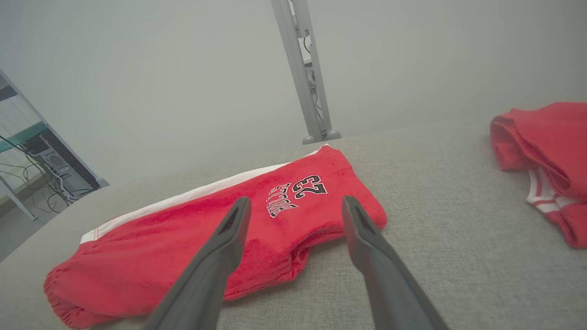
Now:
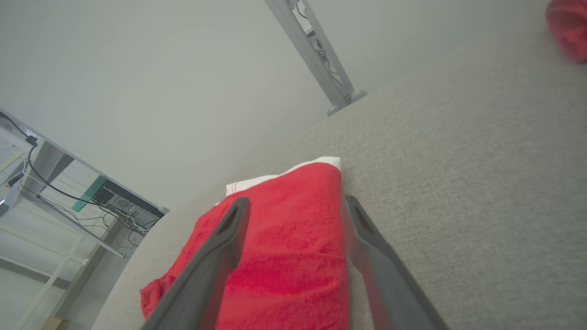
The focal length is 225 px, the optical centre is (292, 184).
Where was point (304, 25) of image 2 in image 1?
[304, 55]
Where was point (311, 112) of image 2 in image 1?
[287, 134]
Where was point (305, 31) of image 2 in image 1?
[304, 60]
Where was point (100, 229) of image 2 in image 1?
[16, 180]
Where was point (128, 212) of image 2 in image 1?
[58, 172]
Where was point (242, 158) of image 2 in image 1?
[207, 155]
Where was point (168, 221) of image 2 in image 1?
[106, 196]
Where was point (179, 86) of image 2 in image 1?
[166, 64]
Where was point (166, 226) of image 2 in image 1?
[101, 200]
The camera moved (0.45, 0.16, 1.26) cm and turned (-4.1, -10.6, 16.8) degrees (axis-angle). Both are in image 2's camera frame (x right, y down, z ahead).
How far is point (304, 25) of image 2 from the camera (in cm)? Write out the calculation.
Match in image 1: (304, 55)
Lens distortion: small
With the camera's turn undone = (304, 55) rotated by (4.1, 10.6, -16.8) degrees = (305, 27)
Shift in y = 27 − 25 = 2 px, too small to triangulate
Depth by eye ≈ 51.8 cm
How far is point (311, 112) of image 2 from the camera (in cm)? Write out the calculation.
Match in image 1: (287, 134)
Lens distortion: small
With the camera's turn undone = (287, 134) rotated by (4.1, 10.6, -16.8) degrees = (312, 114)
Shift in y = 114 − 112 = 2 px, too small to triangulate
Depth by eye ≈ 66.9 cm
